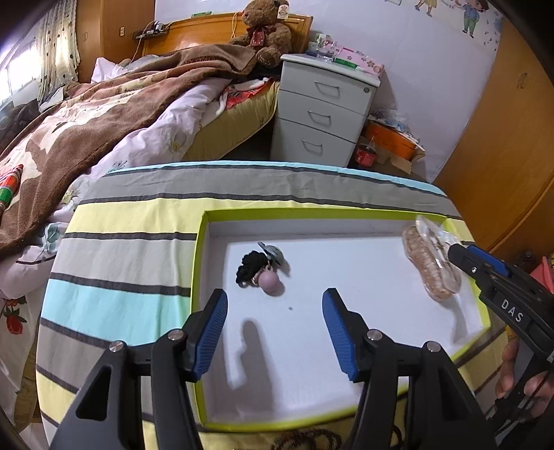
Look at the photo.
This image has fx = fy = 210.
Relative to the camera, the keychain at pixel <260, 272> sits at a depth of 0.157 metres.
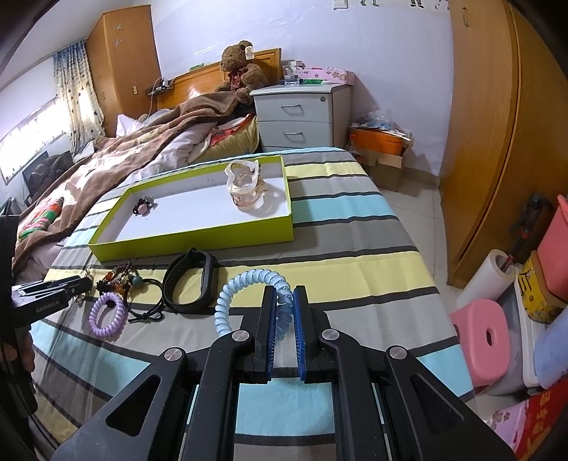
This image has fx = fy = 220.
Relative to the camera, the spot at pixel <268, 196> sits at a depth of 0.288 metres.
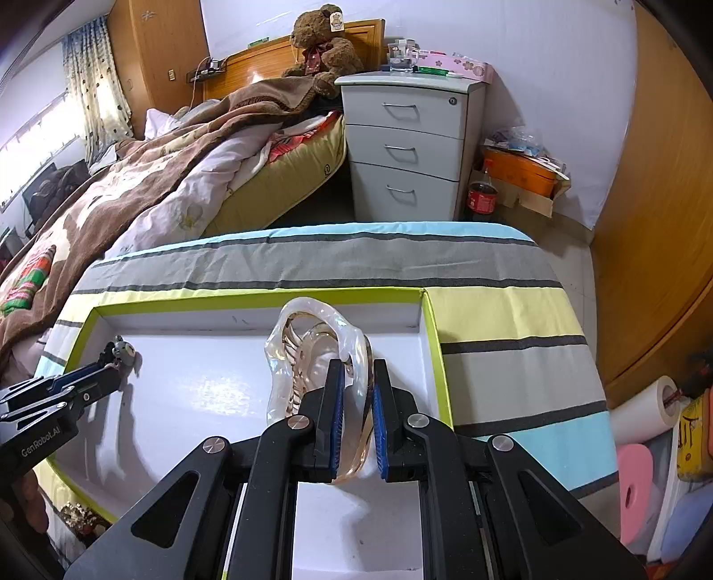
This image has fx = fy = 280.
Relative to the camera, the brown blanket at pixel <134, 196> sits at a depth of 0.545 metres.
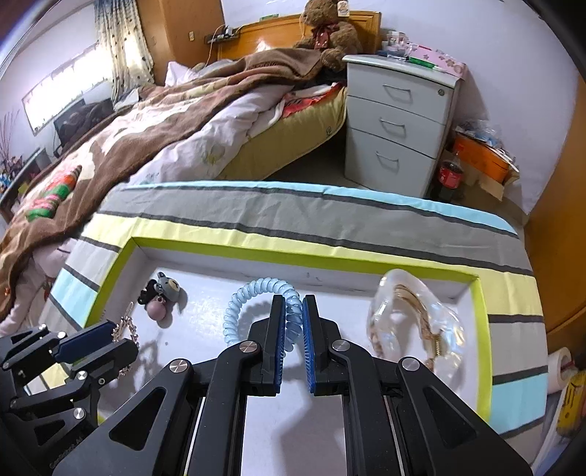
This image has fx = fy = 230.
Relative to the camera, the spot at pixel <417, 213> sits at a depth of 0.193 metres.
